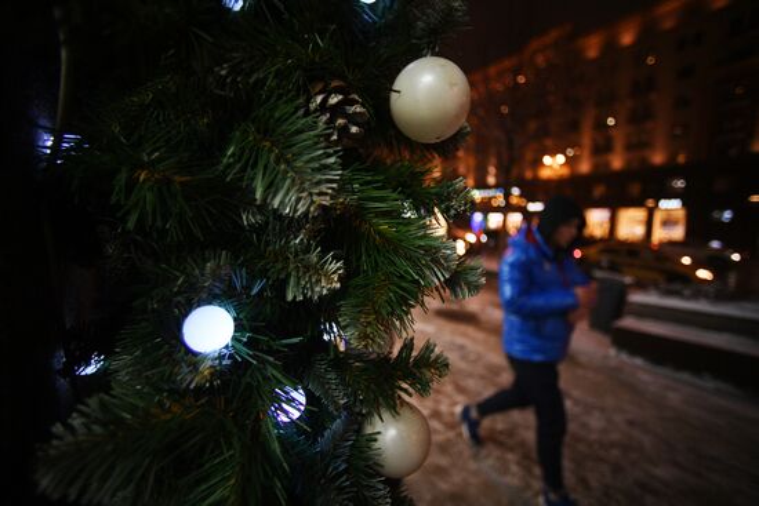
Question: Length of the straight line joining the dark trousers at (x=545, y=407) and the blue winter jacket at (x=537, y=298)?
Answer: 58.2 centimeters

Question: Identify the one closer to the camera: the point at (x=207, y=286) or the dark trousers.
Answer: The point at (x=207, y=286)

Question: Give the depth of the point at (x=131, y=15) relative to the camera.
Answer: 61.0 centimeters

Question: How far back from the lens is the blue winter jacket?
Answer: 246.3 centimeters

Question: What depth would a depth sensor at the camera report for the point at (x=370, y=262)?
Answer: 83.5 centimeters

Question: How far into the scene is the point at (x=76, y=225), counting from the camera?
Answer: 81.0 centimeters

